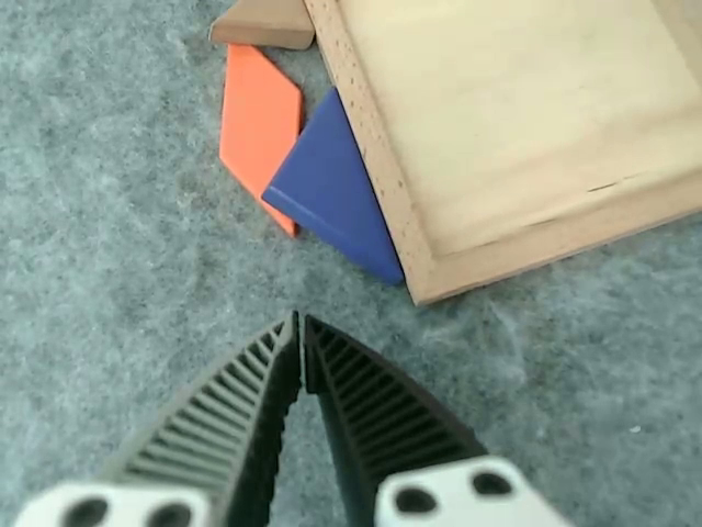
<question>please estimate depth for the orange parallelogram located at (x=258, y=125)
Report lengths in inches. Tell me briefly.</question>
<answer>Estimated at 5.9 inches.</answer>
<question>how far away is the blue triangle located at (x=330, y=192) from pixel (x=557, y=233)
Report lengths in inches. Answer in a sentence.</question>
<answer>It's about 2.4 inches.</answer>
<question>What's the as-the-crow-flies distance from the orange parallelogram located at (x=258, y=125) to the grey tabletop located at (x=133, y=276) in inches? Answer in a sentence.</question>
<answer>It comes to 2.2 inches.</answer>
